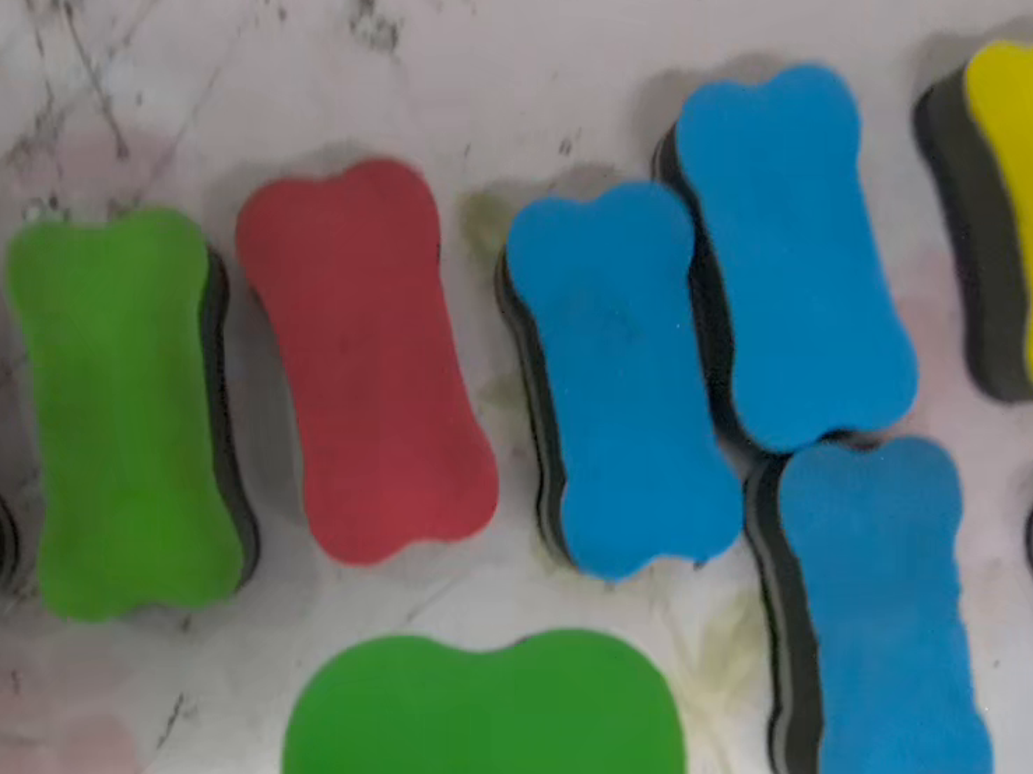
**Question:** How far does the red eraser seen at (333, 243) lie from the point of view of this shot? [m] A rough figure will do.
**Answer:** approximately 0.18 meters

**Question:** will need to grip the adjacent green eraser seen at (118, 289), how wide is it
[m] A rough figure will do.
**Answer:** approximately 0.03 meters

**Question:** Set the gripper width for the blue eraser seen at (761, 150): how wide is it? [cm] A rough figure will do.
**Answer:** approximately 4 centimeters

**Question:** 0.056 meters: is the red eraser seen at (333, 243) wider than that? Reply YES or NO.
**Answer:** NO

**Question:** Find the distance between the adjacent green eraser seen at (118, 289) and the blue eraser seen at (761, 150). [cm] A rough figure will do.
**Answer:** approximately 13 centimeters

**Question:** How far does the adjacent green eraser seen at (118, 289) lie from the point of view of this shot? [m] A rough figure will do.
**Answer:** approximately 0.17 meters

